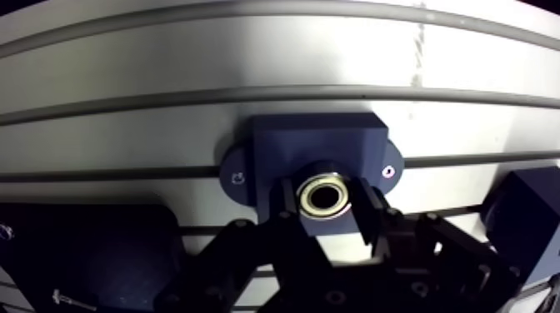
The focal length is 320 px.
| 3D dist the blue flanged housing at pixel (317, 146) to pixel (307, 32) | 6 cm |
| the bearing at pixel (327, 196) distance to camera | 18 cm |
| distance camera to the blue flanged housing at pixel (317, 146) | 17 cm |
